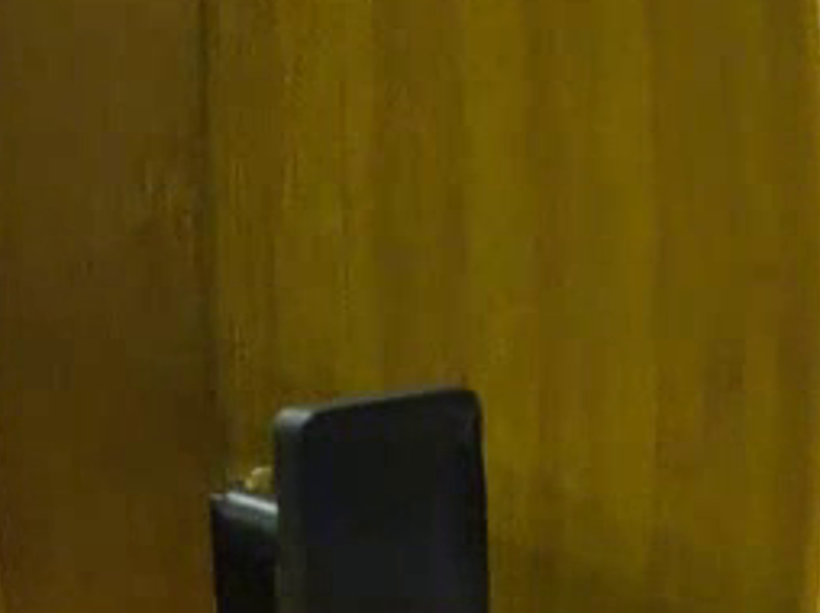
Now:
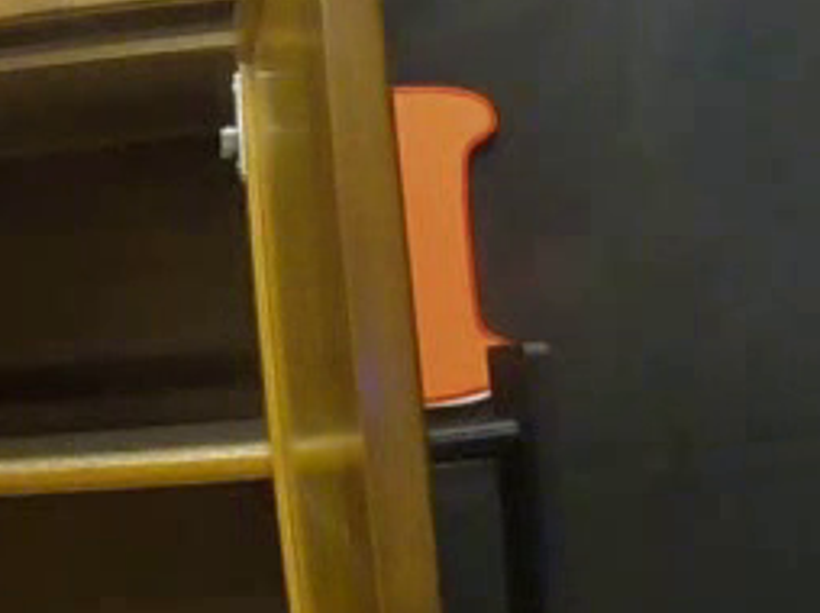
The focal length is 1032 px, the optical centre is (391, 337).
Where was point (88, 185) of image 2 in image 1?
hidden
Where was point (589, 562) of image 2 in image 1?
out of view
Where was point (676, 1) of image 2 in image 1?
out of view
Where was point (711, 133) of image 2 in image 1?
out of view
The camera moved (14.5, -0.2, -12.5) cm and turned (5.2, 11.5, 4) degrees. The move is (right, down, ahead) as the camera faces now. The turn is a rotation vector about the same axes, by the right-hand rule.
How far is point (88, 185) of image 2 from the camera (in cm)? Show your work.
In image 1: hidden, so can't triangulate
Depth ≈ 74.4 cm
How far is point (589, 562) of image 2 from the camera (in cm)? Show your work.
In image 1: out of view, so can't triangulate
Depth ≈ 95.6 cm
